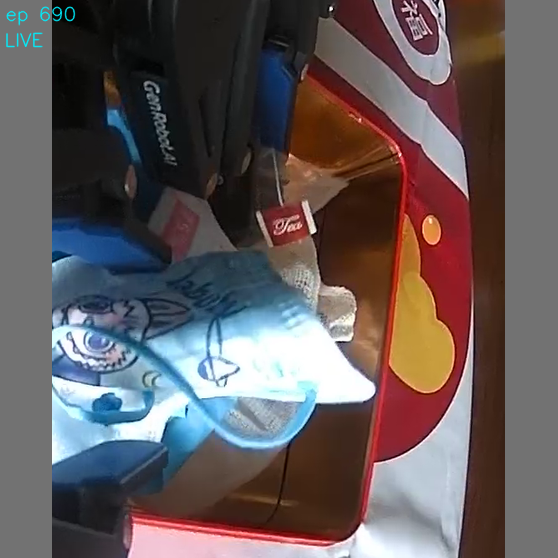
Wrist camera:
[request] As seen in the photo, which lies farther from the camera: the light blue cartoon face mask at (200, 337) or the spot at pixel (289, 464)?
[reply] spot at pixel (289, 464)
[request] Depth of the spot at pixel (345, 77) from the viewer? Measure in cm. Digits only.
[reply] 37.1
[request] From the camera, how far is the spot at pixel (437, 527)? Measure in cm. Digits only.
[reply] 36.3
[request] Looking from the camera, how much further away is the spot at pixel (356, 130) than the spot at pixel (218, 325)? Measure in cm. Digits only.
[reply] 15.3
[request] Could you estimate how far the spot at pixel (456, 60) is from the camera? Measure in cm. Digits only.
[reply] 150.8
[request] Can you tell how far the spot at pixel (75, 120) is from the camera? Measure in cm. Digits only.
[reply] 8.8
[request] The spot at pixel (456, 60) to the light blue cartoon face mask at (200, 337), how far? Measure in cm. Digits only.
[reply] 157.3
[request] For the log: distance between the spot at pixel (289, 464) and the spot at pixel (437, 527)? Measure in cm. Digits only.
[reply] 15.6
